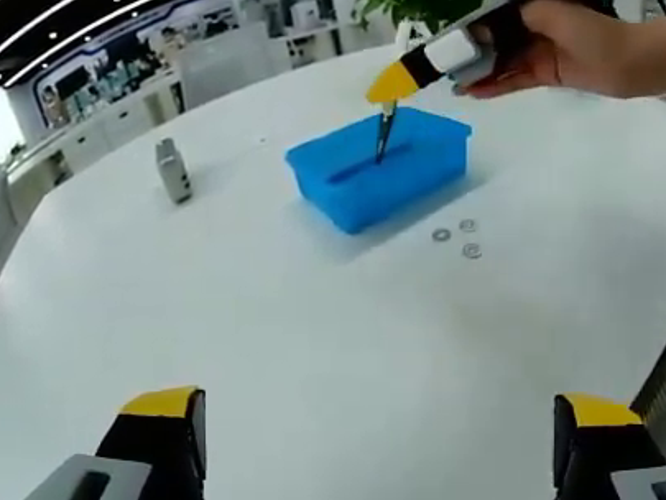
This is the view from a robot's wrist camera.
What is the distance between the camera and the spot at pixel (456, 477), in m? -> 0.147 meters
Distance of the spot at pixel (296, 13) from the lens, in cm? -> 274.0 centimeters
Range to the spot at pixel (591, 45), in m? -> 0.135 meters
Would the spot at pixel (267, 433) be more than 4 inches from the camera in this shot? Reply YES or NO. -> YES
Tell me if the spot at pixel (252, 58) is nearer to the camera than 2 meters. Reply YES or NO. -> YES
